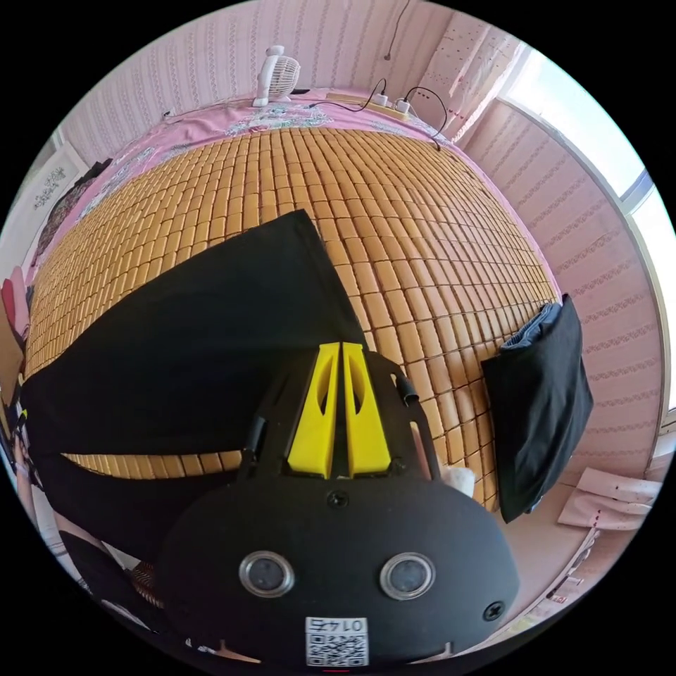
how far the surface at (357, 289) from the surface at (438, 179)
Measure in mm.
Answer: Just about 367 mm.
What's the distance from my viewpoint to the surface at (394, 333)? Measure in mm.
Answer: 198 mm.
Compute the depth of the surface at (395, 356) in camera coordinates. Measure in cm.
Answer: The surface at (395, 356) sits about 19.2 cm away.
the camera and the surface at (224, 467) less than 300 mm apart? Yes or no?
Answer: Yes.
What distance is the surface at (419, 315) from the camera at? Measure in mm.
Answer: Somewhere near 206 mm.
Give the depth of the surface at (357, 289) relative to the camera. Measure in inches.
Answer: It's about 8.1 in away.
